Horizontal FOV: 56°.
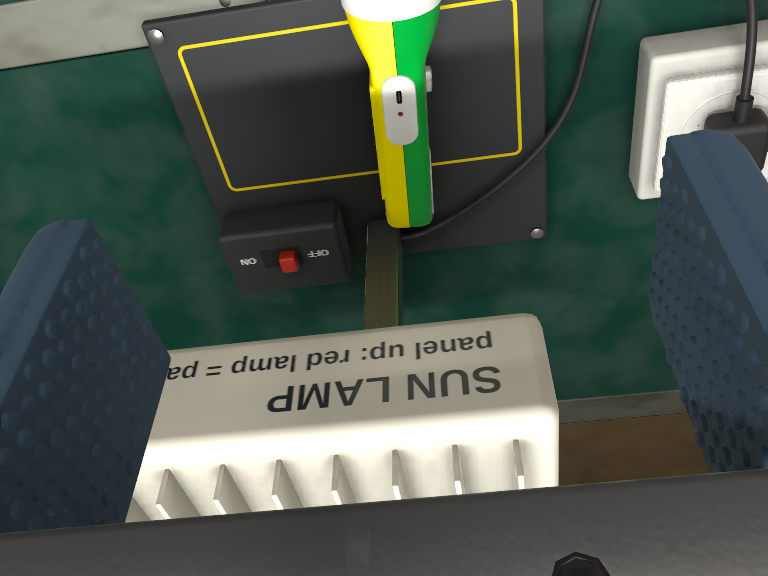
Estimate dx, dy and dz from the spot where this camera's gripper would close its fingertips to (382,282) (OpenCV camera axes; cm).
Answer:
(-0.1, 0.1, 37.6)

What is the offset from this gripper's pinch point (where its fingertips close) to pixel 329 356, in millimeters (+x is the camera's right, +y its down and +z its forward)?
(-20, 30, 132)

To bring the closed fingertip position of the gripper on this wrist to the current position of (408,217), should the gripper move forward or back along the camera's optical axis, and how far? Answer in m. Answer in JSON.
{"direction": "forward", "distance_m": 0.374}

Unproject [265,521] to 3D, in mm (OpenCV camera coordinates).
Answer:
(-11, 22, 68)

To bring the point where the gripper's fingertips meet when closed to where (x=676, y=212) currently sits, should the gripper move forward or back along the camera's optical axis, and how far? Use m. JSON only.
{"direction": "back", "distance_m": 0.022}

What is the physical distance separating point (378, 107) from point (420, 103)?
0.026m

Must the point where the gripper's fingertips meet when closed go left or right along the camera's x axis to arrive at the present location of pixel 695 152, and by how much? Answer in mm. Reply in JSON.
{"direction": "right", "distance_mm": 46}

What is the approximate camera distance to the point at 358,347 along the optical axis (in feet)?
0.868

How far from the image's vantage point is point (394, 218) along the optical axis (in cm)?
50.6

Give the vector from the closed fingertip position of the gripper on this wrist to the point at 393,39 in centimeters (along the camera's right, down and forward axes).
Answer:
(0.5, -13.3, 27.2)

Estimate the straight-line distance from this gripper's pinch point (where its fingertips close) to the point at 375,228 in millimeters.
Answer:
422

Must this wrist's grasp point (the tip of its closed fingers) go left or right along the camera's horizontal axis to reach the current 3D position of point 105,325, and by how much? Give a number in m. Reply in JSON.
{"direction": "left", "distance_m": 0.048}

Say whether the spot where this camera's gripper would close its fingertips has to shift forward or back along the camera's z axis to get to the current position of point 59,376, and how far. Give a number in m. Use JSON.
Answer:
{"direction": "back", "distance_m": 0.022}

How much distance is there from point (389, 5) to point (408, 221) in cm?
16.0

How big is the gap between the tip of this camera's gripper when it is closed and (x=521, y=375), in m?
0.126

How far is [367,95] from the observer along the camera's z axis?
486mm

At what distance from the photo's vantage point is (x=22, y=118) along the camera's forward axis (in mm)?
510

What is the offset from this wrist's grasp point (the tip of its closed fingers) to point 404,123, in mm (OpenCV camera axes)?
(13, -97, 316)

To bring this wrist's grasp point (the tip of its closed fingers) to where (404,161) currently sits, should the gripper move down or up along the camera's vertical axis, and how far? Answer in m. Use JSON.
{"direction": "up", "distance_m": 0.077}

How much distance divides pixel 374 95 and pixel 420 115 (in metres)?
0.031
